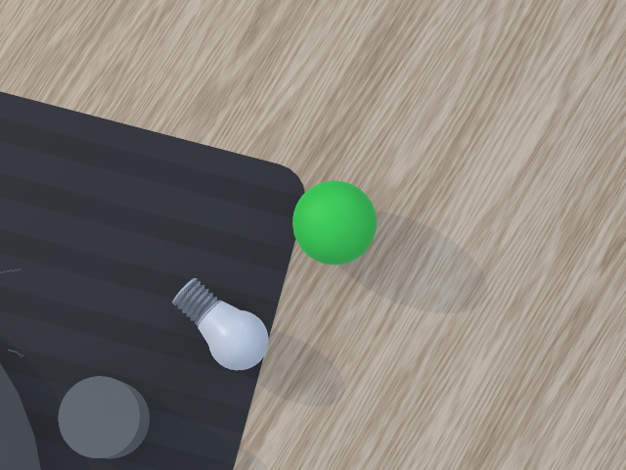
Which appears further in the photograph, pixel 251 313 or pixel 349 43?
pixel 349 43

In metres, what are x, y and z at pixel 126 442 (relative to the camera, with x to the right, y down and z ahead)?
(-0.083, 0.092, 0.598)

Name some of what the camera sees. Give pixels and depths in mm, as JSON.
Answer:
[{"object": "bulb", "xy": [224, 327], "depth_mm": 618}, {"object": "cylinder", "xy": [103, 418], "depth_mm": 600}]

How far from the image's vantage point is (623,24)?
67.0 centimetres

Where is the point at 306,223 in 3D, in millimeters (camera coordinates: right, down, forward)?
(-3, -5, 617)

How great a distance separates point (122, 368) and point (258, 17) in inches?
7.35

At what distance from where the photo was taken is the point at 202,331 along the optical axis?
0.62m

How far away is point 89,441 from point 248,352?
8.2 cm

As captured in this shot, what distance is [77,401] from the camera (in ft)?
1.97

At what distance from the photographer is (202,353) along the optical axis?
64.2 cm

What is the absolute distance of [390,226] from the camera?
65.3 cm

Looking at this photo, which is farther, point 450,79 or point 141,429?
point 450,79

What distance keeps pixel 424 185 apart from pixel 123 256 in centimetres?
15.1

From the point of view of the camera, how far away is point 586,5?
0.67m

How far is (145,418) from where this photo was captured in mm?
620

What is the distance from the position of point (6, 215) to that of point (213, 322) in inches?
4.70

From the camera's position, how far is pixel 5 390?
623 millimetres

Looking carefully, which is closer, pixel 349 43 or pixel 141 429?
pixel 141 429
